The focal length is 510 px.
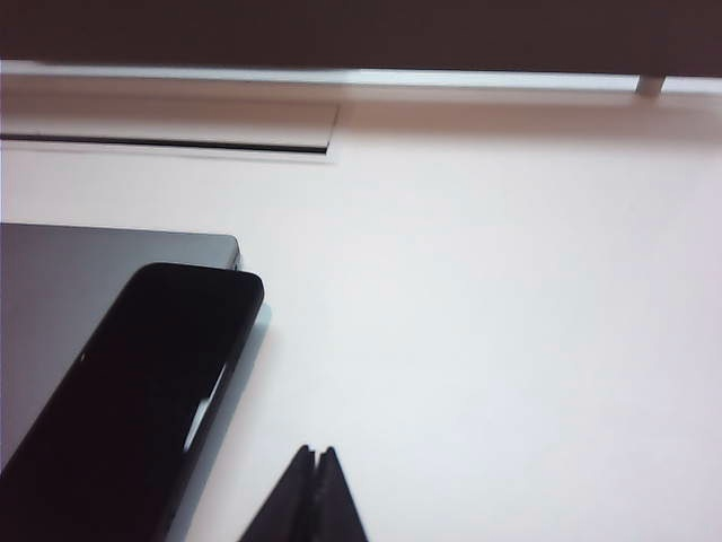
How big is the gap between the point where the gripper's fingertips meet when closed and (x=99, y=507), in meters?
0.17

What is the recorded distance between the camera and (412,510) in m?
0.24

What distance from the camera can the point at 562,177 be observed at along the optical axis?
0.44m

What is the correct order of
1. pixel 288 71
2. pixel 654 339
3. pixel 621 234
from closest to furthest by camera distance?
1. pixel 654 339
2. pixel 621 234
3. pixel 288 71

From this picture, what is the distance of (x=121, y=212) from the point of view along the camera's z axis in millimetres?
411

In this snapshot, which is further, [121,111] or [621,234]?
[121,111]

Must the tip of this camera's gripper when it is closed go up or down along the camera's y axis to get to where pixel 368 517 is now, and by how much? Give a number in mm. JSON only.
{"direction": "down", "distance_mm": 79}

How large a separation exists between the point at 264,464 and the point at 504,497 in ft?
0.39

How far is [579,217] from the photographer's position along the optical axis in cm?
40.0

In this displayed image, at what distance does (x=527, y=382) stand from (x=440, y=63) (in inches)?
14.40

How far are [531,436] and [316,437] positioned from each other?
113 millimetres

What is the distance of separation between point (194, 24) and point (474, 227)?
0.36m

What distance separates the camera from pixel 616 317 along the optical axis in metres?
0.33

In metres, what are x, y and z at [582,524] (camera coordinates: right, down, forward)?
(0.099, 0.117, 0.237)

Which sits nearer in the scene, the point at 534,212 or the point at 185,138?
the point at 534,212

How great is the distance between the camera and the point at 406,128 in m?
0.50

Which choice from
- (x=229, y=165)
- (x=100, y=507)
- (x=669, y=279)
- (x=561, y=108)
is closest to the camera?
(x=100, y=507)

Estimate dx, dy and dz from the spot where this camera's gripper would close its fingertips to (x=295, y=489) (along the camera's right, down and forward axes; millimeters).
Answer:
(-3, -1, -12)

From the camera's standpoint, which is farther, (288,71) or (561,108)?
(288,71)

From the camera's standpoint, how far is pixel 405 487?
25.1cm

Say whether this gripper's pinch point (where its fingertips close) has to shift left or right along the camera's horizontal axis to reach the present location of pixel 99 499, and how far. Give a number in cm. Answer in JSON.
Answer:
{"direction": "left", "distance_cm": 10.4}

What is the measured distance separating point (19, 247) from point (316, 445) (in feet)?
0.81

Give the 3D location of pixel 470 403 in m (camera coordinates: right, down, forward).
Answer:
(0.057, 0.074, 0.284)

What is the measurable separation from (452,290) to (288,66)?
343 mm

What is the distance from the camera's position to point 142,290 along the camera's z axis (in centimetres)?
30.0

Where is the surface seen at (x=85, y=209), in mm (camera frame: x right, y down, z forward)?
(-227, -48, 414)

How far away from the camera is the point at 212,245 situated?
0.35 m
